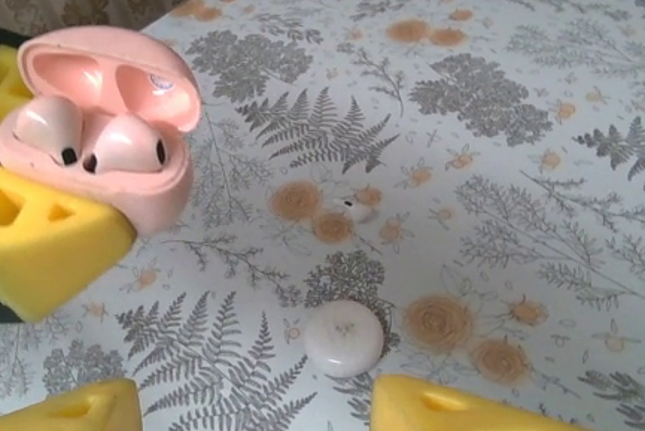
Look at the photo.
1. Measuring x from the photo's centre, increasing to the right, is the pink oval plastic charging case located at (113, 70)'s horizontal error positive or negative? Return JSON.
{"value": "negative"}
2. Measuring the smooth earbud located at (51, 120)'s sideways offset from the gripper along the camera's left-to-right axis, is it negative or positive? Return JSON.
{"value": "negative"}
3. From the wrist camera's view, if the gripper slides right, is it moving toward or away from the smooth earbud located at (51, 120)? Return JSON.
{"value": "away from"}
